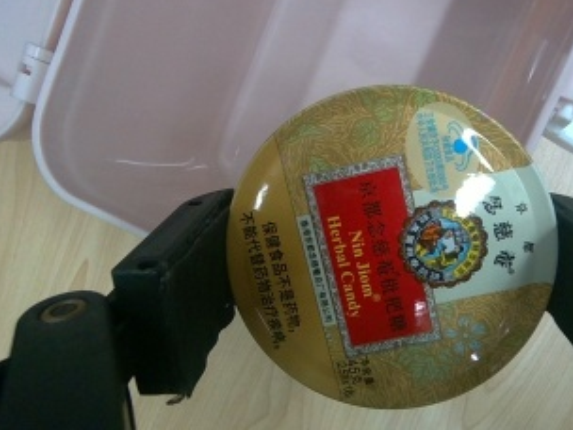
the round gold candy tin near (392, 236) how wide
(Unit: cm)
6.9
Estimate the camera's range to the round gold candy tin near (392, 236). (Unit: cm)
8.4
